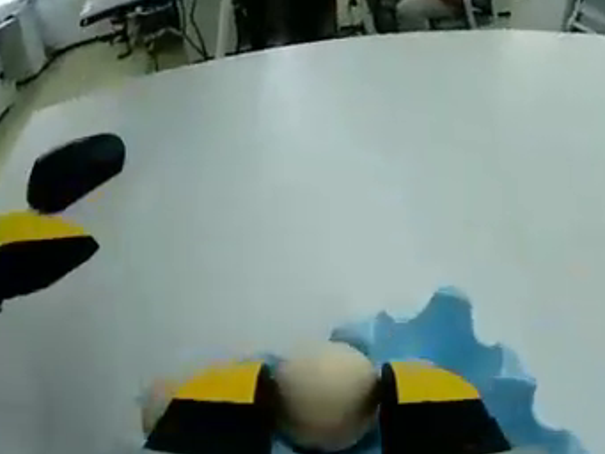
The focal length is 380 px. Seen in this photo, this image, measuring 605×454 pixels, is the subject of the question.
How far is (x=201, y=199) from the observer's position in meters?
0.27

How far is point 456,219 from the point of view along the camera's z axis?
23.4cm

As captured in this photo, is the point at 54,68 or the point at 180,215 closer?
the point at 180,215

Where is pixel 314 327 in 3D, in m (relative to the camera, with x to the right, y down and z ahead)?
(0.006, 0.052, 0.189)

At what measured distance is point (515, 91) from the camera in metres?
0.36

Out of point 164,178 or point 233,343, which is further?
point 164,178

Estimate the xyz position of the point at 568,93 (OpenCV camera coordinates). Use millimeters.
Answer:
(337, -163, 364)

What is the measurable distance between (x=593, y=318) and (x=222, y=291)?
21.9cm

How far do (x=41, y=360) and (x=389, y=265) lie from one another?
0.722 feet

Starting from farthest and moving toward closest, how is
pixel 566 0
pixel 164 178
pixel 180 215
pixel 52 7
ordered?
1. pixel 52 7
2. pixel 566 0
3. pixel 164 178
4. pixel 180 215

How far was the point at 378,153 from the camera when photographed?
0.960ft

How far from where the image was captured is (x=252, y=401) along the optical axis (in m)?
0.09

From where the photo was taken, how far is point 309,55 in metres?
0.46

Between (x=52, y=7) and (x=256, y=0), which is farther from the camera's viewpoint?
(x=52, y=7)

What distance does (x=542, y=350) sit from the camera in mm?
161

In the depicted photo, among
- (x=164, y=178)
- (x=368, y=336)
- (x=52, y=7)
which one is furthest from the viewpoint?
(x=52, y=7)

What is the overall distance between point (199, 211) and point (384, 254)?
0.427 feet

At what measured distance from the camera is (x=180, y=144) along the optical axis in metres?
0.33

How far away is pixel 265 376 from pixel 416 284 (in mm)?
119

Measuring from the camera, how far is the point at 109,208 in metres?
0.27

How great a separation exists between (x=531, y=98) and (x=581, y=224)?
0.21 meters

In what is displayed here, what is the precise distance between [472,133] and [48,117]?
518 millimetres

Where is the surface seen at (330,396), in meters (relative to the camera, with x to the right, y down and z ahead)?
(0.008, 0.051, 0.103)
